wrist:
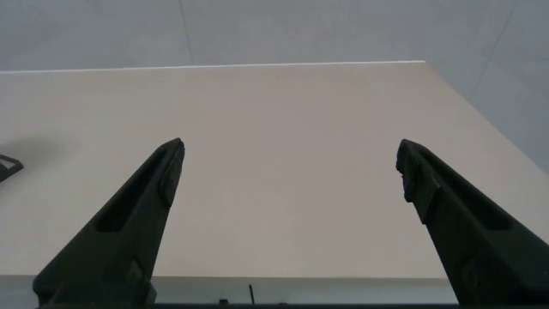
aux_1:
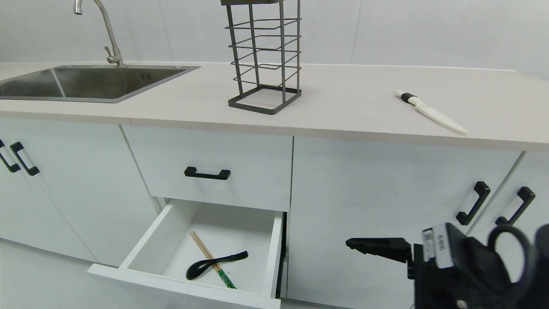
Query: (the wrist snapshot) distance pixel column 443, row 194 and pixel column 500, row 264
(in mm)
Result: 28mm
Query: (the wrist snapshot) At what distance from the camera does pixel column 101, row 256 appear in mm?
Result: 66mm
